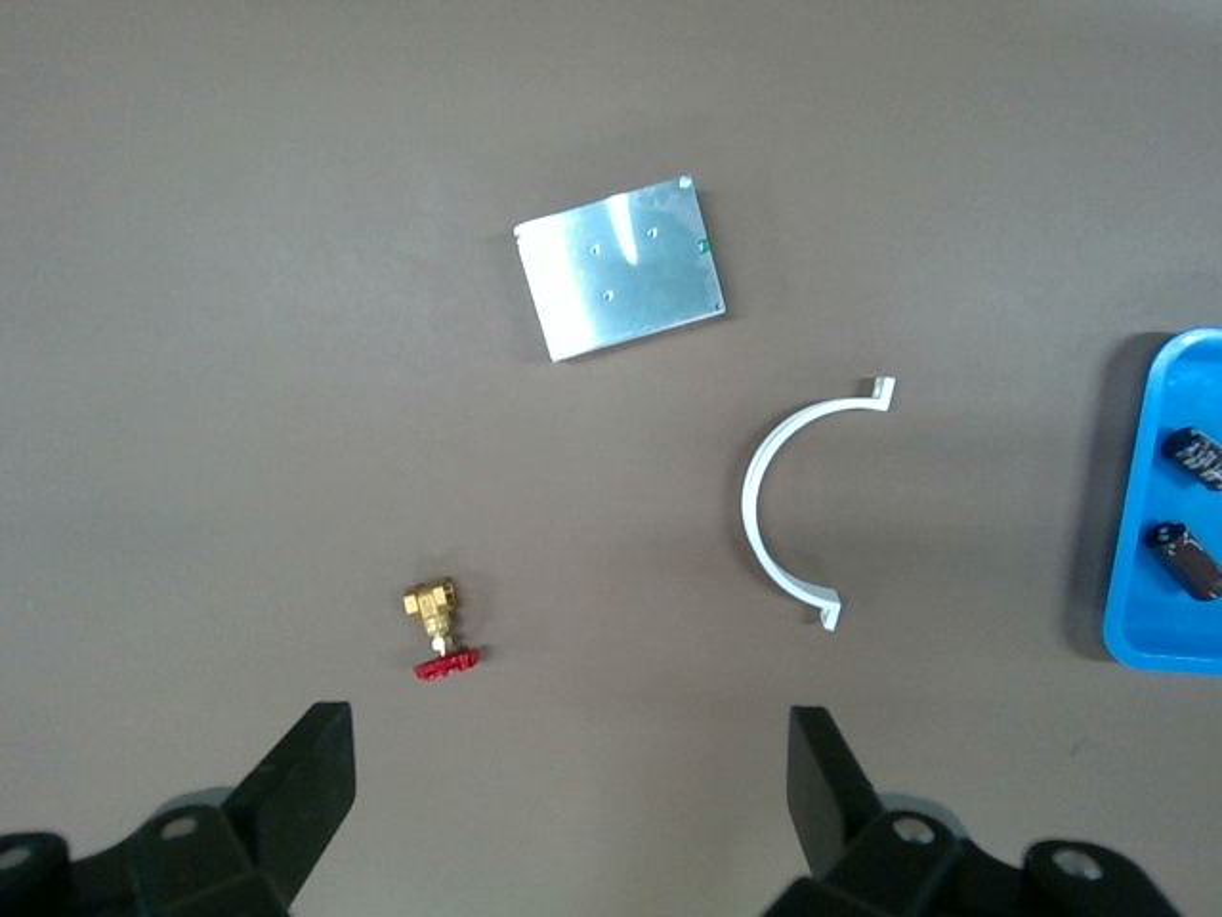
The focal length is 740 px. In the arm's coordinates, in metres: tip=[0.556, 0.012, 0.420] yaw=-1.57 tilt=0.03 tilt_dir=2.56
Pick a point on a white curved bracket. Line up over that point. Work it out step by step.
White curved bracket: pixel (816, 597)
Where the gripper would land: (614, 483)
Error right in the image: about 0.155 m
Error up in the image: about -0.088 m
Image right, in the arm's axes = (cos(yaw), sin(yaw)) = (cos(-1.57), sin(-1.57)) = (0.001, -1.000)
Image up, in the arm's axes = (-sin(yaw), cos(yaw)) = (1.000, 0.001)
Move = error right * image right + error up * image up = 0.155 * (0.001, -1.000) + (-0.088) * (1.000, 0.001) = (-0.088, -0.155) m
Goal = tip + move = (0.556, 0.012) + (-0.088, -0.155) = (0.468, -0.143) m
Distance to move = sqrt((-0.088)^2 + (-0.155)^2) = 0.178 m
Lined up before the move (within 0.02 m)? 0.178 >= 0.02, so no
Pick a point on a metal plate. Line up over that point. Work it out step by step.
Metal plate: pixel (621, 268)
Where the gripper would land: (614, 483)
Error right in the image: about 0.008 m
Error up in the image: about 0.160 m
Image right, in the arm's axes = (cos(yaw), sin(yaw)) = (cos(-1.57), sin(-1.57)) = (0.001, -1.000)
Image up, in the arm's axes = (-sin(yaw), cos(yaw)) = (1.000, 0.001)
Move = error right * image right + error up * image up = 0.008 * (0.001, -1.000) + 0.160 * (1.000, 0.001) = (0.160, -0.008) m
Goal = tip + move = (0.556, 0.012) + (0.160, -0.008) = (0.716, 0.004) m
Distance to move = sqrt(0.160^2 + (-0.008)^2) = 0.160 m
Lined up before the move (within 0.02 m)? 0.160 >= 0.02, so no
